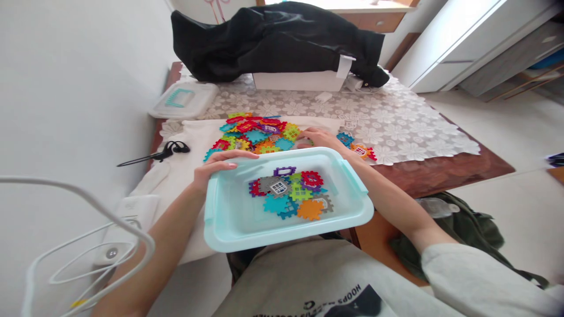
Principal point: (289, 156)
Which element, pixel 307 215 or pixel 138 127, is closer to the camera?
pixel 307 215

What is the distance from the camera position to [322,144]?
33.8cm

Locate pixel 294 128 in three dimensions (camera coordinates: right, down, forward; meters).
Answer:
(0.016, -0.115, 0.433)

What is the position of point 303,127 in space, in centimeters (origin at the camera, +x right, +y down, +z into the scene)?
(4.6, -12.2, 44.4)

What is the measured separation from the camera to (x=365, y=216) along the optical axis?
196 mm

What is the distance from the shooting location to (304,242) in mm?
446

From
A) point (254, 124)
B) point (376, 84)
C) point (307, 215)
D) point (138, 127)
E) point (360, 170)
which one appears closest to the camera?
point (307, 215)

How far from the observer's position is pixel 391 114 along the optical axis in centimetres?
51.8

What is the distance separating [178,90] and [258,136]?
16.73 inches

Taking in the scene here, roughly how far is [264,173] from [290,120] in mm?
250

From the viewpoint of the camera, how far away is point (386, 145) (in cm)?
44.0

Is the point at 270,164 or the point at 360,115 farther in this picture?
the point at 360,115

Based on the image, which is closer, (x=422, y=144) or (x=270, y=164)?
(x=270, y=164)

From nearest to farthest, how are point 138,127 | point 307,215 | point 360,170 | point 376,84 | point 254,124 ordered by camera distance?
point 307,215, point 360,170, point 254,124, point 138,127, point 376,84

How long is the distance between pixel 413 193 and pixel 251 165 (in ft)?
1.412

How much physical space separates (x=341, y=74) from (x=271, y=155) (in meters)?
0.447

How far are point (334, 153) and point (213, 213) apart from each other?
0.241 metres

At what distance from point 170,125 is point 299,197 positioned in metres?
0.475

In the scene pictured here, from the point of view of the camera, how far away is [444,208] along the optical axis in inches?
17.71

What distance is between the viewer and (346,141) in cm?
42.8

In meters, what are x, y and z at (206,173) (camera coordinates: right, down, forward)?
(-0.139, 0.039, 0.235)

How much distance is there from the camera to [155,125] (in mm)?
458

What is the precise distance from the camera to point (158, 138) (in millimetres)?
428
